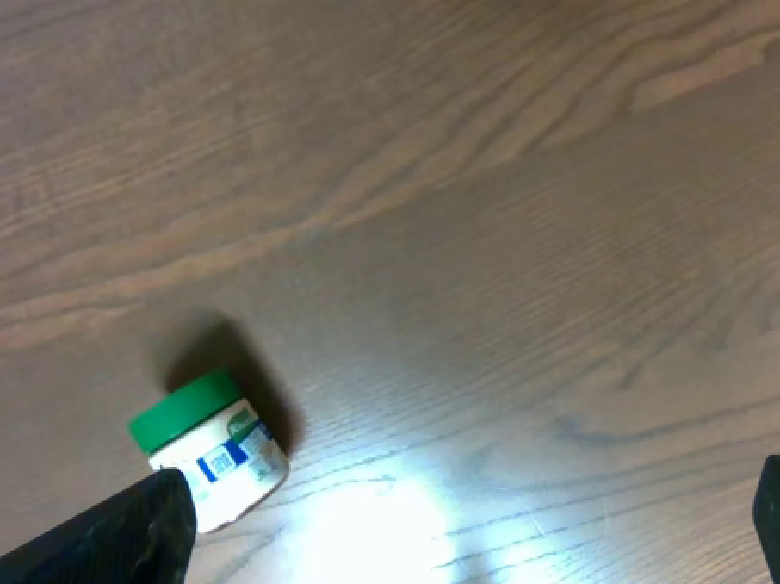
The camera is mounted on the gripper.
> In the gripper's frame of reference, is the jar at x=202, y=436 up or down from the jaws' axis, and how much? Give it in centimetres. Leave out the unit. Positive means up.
-13
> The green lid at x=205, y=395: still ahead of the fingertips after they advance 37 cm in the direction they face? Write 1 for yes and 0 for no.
0
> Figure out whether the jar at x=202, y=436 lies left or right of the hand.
left
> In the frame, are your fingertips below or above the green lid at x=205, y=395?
below
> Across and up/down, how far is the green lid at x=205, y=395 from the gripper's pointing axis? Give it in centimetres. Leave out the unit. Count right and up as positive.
(-16, -12)
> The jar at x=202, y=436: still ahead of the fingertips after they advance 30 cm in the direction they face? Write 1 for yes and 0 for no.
0
